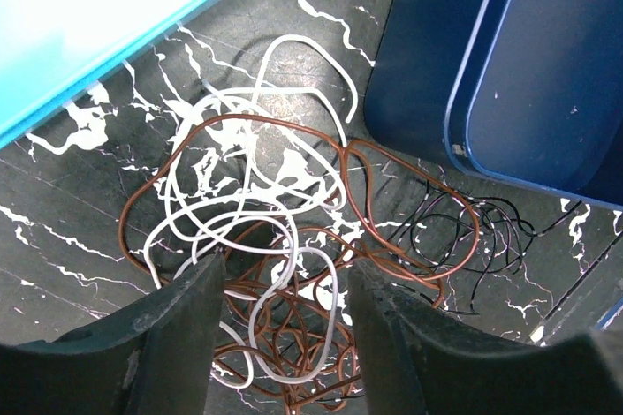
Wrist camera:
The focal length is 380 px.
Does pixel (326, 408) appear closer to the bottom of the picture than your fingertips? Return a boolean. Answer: True
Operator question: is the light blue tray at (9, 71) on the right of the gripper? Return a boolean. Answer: False
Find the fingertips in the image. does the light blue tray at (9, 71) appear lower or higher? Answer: Higher
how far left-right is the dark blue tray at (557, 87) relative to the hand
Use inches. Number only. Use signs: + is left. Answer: -5.9
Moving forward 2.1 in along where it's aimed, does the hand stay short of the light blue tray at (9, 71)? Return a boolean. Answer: False
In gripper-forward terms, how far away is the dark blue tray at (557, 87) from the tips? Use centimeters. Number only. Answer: 10.6
